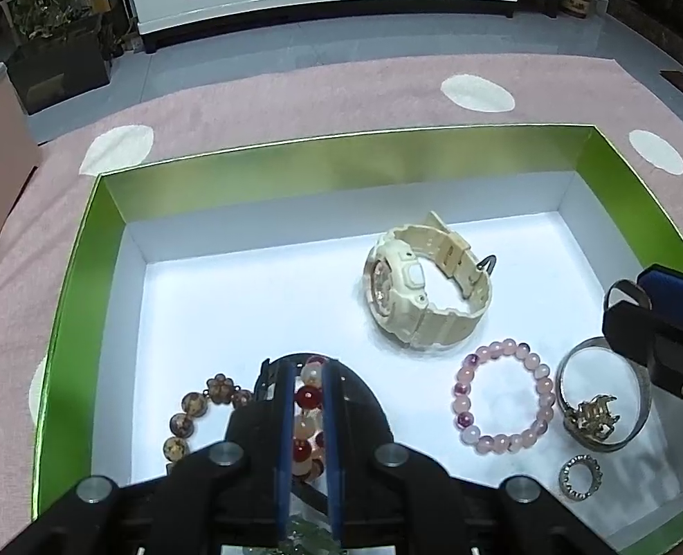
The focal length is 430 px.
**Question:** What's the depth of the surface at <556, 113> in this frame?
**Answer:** 34.5 cm

